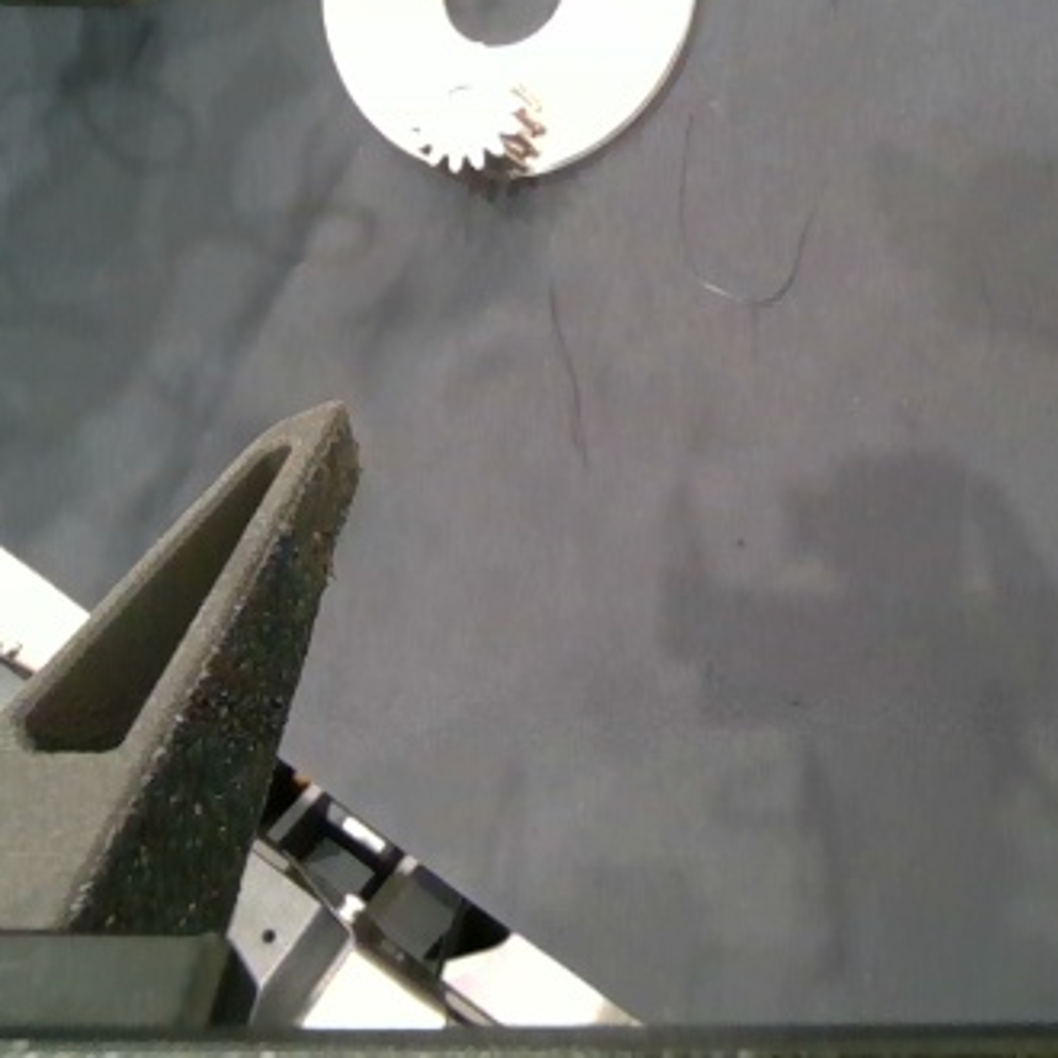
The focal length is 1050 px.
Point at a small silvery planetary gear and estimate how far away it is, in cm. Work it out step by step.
Location: (485, 126)
Endpoints: (415, 127), (539, 136)
Size in pixels = √((539 - 415)² + (136 - 127)²) = 124 px
True size ≈ 4.3 cm
Distance from the camera = focal length × true size / size in pixels = 1050 × 4.3 / 124 = 36.4 cm
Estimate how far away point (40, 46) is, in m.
0.413
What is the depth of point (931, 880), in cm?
34.7
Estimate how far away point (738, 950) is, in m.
0.361
